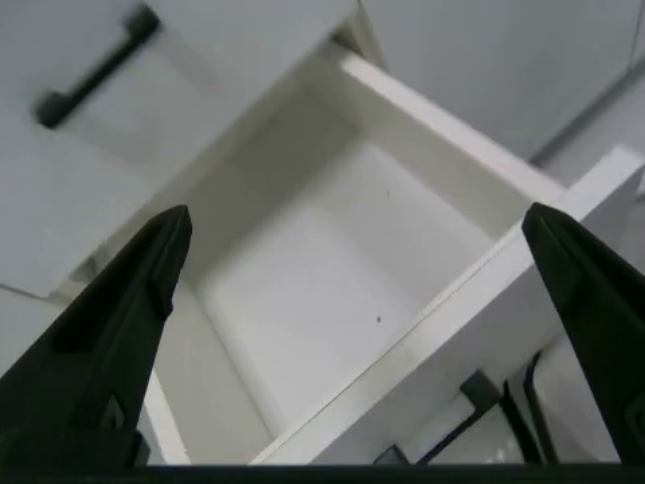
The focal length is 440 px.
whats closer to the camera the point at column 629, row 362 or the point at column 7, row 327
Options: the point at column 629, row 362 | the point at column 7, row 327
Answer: the point at column 629, row 362
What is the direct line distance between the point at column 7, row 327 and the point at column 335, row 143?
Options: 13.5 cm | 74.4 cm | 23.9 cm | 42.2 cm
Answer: 42.2 cm
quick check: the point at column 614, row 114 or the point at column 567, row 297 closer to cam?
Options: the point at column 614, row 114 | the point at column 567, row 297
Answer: the point at column 567, row 297
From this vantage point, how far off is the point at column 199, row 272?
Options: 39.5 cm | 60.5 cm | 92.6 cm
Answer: 60.5 cm
